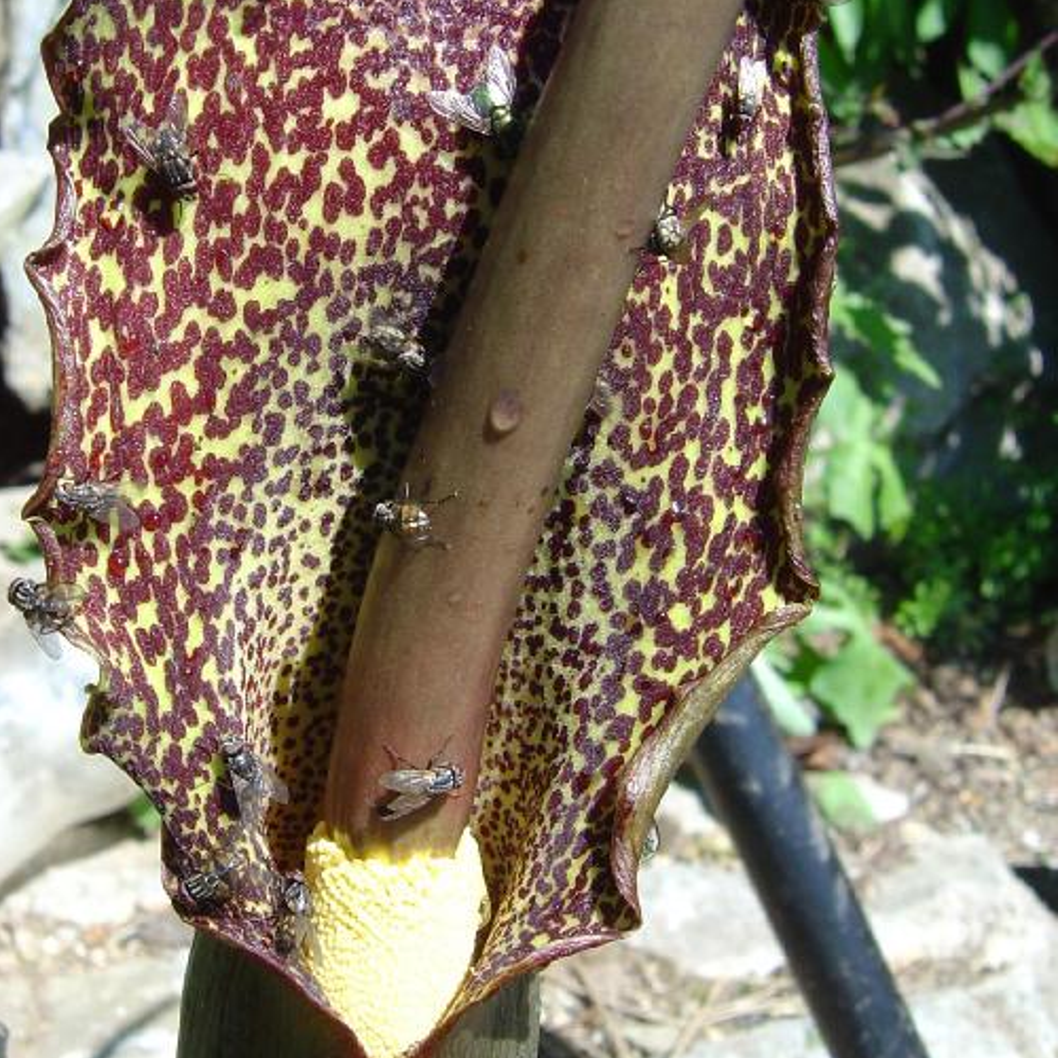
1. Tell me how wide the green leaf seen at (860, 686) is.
About 27 millimetres, judging by the image.
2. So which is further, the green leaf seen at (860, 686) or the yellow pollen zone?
The green leaf is deeper.
